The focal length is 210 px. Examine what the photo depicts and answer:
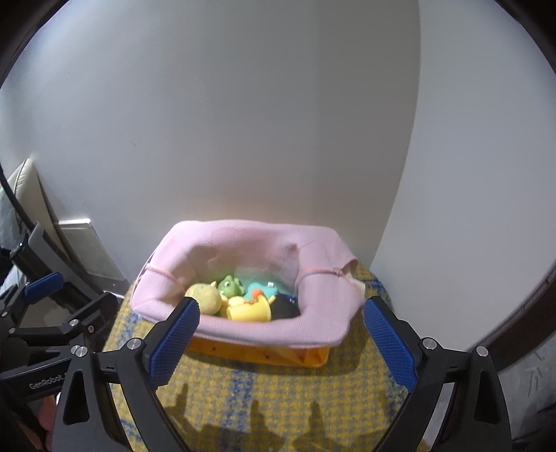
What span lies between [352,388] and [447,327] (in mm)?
173

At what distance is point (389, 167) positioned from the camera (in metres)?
0.38

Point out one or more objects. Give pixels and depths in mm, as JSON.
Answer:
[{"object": "pale yellow plush", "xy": [205, 297], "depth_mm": 256}, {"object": "pink fabric-lined basket", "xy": [250, 327], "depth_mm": 214}, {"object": "yellow cup", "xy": [251, 310], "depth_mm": 264}, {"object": "green frog", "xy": [229, 284], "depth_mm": 333}]

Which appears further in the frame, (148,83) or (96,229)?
(96,229)

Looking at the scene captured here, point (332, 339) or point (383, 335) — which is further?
point (332, 339)

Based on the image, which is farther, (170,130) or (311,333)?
(170,130)

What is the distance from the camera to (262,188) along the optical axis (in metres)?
0.41

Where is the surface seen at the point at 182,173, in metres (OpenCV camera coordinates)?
(-0.193, -0.129, 0.384)

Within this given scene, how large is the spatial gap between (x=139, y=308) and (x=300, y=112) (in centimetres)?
39.2

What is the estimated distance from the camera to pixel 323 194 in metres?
0.42

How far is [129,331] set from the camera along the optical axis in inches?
12.09

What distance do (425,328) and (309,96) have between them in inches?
17.15

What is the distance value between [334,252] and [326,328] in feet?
0.38

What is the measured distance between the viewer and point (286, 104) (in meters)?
0.32

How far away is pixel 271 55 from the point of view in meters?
0.26

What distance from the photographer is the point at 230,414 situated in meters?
0.23

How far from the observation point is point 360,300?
24.2cm

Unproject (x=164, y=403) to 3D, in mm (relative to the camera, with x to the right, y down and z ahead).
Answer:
(-182, 266, 225)
